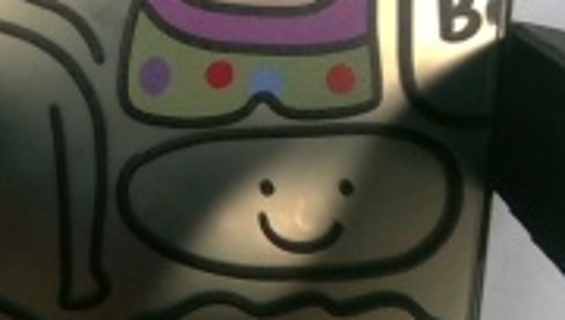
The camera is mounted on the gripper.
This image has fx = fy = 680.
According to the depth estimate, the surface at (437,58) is 9 centimeters from the camera.
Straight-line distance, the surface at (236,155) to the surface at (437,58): 3 centimeters.
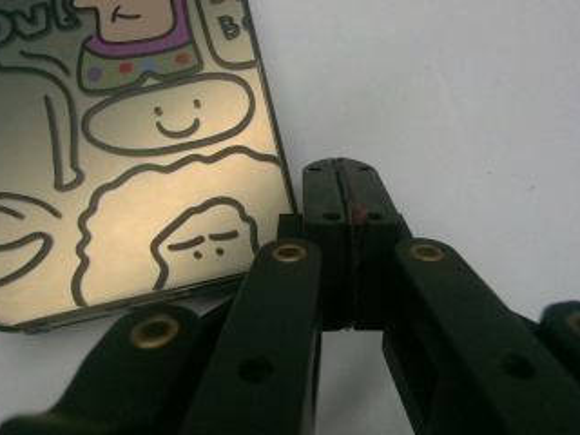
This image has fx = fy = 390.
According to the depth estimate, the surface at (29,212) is 10 centimeters from the camera.
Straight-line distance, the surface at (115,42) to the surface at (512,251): 13 centimeters.
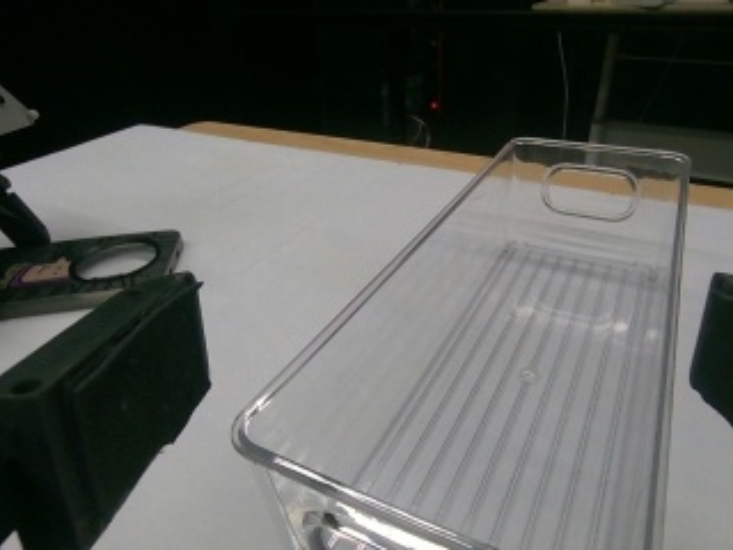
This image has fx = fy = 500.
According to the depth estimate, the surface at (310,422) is 16 centimeters from the camera.
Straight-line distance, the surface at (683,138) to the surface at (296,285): 161 centimeters.
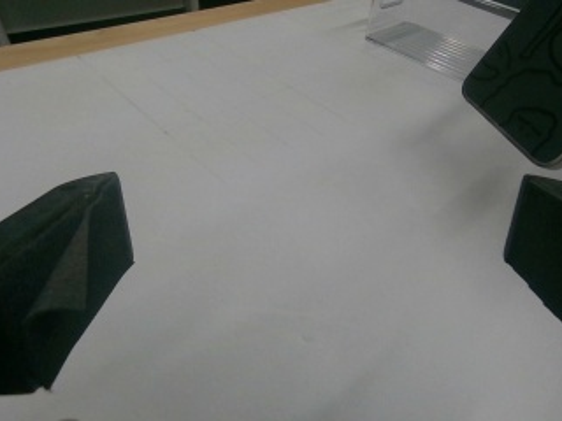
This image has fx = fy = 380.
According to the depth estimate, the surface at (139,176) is 24 centimeters from the camera.
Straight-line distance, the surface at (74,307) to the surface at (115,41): 43 centimeters.
